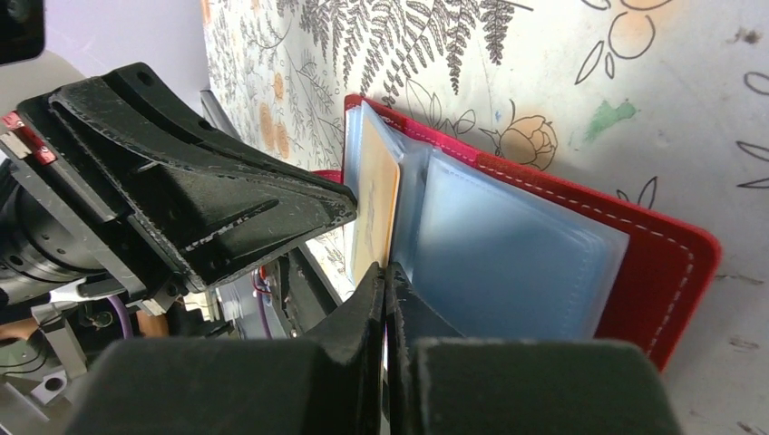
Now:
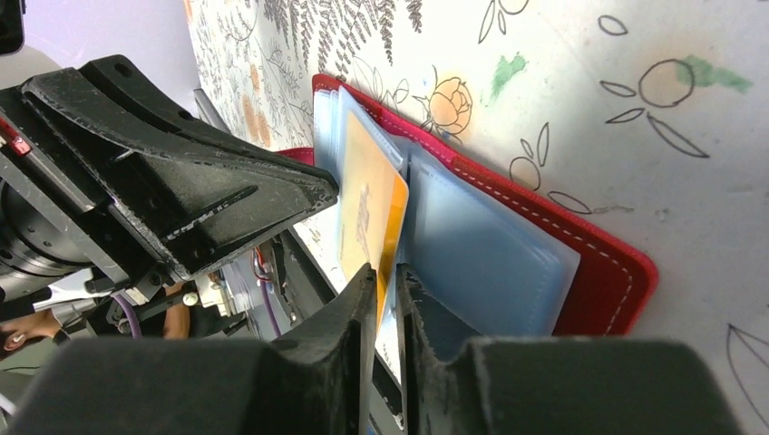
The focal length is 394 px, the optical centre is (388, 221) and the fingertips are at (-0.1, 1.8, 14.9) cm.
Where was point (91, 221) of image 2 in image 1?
[109, 231]
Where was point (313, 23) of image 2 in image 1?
[361, 40]
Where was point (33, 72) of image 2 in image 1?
[56, 79]
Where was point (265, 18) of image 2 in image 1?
[300, 29]
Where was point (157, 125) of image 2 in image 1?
[179, 136]
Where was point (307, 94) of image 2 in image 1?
[341, 111]
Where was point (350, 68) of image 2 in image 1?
[402, 91]
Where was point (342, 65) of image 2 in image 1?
[392, 87]
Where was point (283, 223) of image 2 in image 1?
[301, 237]
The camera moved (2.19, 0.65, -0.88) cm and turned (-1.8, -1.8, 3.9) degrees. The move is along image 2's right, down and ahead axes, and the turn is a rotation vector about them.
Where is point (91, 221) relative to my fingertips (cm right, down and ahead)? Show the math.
Match in image 1: (109, 231)
Lens distortion: small
Corrected for the turn = (109, 231) rotated by (1.8, 1.8, -3.9) degrees = (128, 237)
Shift in x = 128 - 91 = 37 px
Pixels from centre = 128 - 388 = -260 px
Depth = (focal length * move right - pixels from centre * move ahead) / shift = (394 * 2.19 - (-260) * (-0.88)) / 37 = (862.86 - 228.8) / 37 = 634.06 / 37 = 17.1 cm
Right of the camera ≈ -13.1 cm
Down from the camera ≈ 0.0 cm
From the fingertips = (right, down, depth) - fingertips = (-13.1, 0.0, 17.1) - (-0.1, 1.8, 14.9) = (-13.0, -1.8, 2.2) cm
Between the fingers? no
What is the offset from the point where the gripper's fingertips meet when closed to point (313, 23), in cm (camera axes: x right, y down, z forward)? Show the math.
Match in image 1: (361, 40)
Lens distortion: small
Corrected for the turn = (361, 40) rotated by (1.8, 1.8, -3.9) degrees = (360, 27)
Shift in x = 360 - 313 = 47 px
Pixels from centre = 360 - 388 = -28 px
Depth = (focal length * move right - pixels from centre * move ahead) / shift = (394 * 2.19 - (-28) * (-0.88)) / 47 = (862.86 - 24.64) / 47 = 838.22 / 47 = 17.8 cm
Right of the camera ≈ -3.4 cm
Down from the camera ≈ -9.1 cm
From the fingertips = (right, down, depth) - fingertips = (-3.4, -9.1, 17.8) - (-0.1, 1.8, 14.9) = (-3.3, -10.9, 2.9) cm
Between the fingers? no
